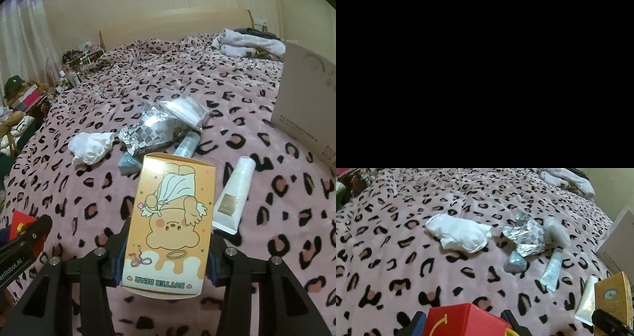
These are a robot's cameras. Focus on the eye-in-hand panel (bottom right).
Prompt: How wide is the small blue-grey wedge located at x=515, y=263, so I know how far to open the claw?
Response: approx. 0.039 meters

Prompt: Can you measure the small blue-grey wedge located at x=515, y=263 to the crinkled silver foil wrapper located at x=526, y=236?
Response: approx. 0.067 meters

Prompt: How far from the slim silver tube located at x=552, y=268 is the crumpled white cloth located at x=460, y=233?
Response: approx. 0.190 meters

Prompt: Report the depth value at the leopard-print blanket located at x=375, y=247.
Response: approx. 0.269 meters

